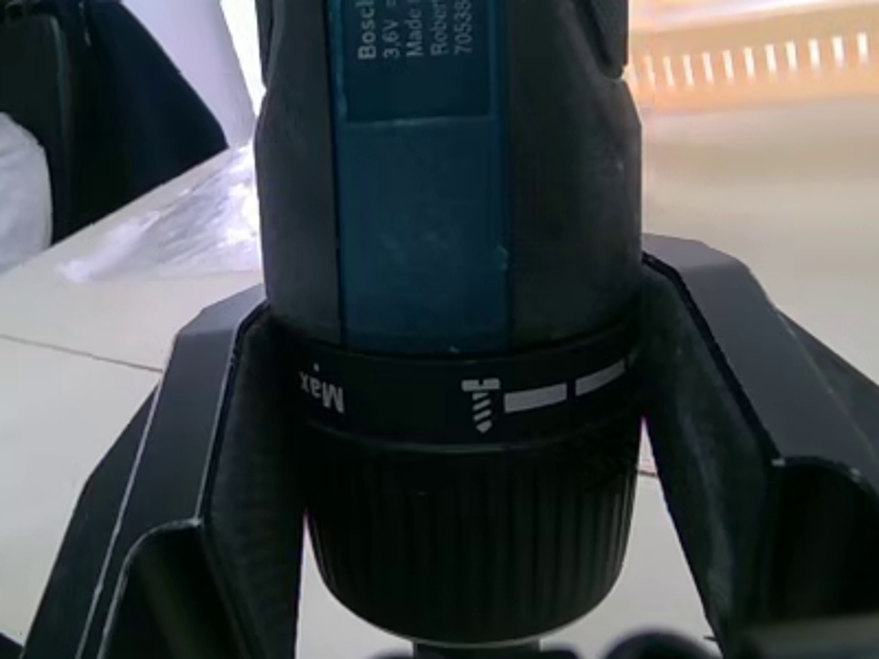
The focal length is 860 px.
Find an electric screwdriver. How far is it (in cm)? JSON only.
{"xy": [449, 143], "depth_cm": 7.0}
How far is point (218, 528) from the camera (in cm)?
6.2
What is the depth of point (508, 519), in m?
0.080
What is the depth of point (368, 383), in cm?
7.7
